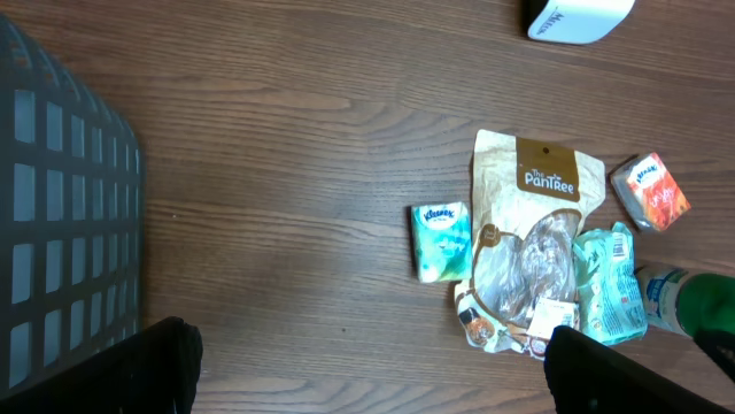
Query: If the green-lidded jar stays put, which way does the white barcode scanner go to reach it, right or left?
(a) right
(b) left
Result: a
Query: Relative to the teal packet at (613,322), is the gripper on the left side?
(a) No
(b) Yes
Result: b
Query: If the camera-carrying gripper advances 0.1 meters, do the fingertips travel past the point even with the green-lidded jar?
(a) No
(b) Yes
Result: a
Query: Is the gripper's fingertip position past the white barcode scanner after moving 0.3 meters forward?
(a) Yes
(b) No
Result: b
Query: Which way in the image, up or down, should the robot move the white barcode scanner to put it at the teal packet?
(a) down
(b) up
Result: a
